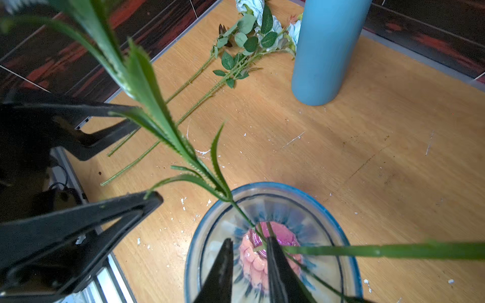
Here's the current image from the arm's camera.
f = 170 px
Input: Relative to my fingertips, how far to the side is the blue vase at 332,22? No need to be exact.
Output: 11 cm to the right
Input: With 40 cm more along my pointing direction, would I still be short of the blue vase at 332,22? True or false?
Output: False
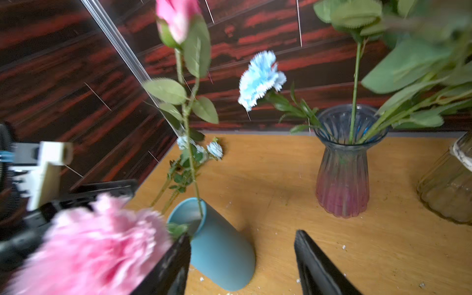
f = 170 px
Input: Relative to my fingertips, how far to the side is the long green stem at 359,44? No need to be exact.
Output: 18 cm to the right
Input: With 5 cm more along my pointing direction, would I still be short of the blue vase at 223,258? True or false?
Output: True
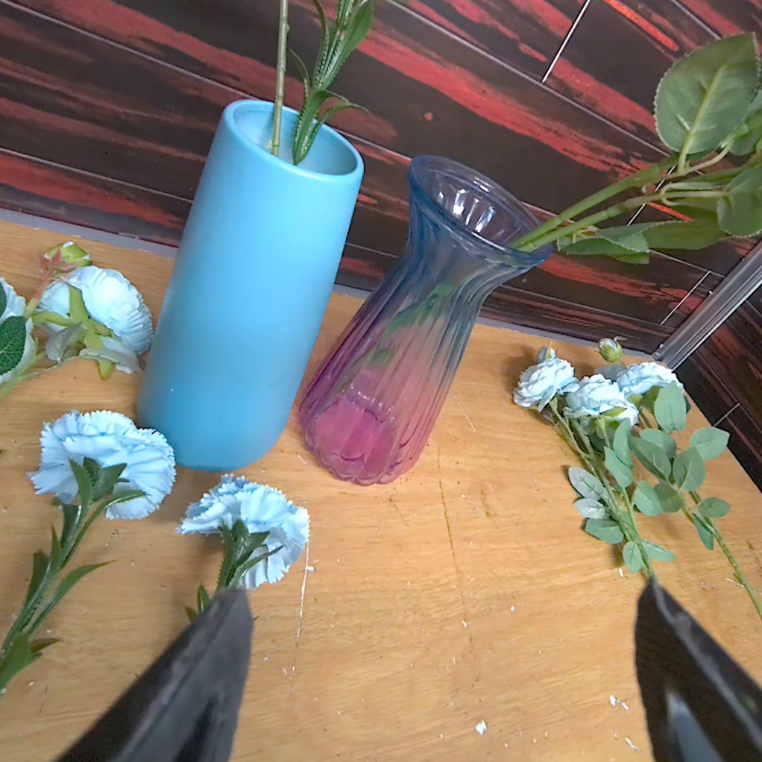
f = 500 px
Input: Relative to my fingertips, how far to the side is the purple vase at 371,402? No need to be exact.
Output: 4 cm to the left
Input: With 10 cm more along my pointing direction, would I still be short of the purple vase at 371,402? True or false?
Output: True
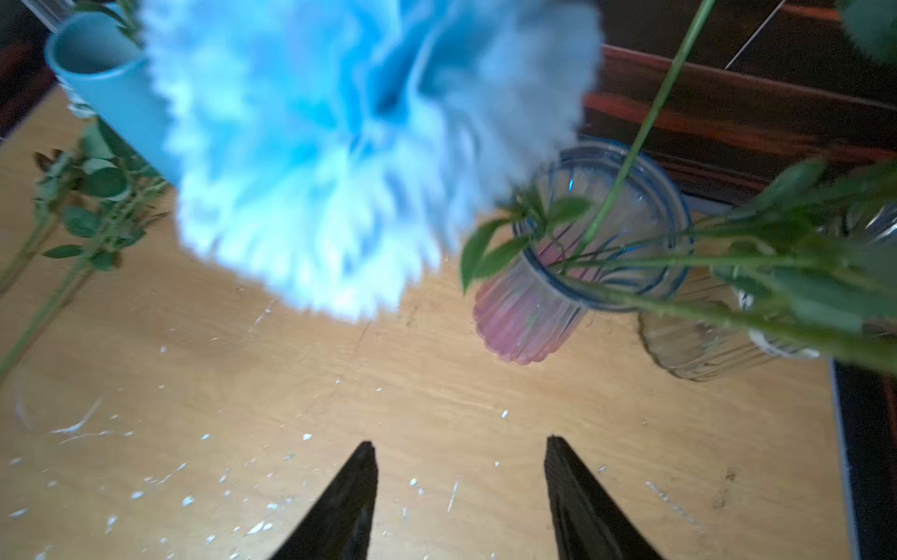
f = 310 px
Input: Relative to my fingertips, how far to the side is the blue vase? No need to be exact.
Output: 26 cm to the left
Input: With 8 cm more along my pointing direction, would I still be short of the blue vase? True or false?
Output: True
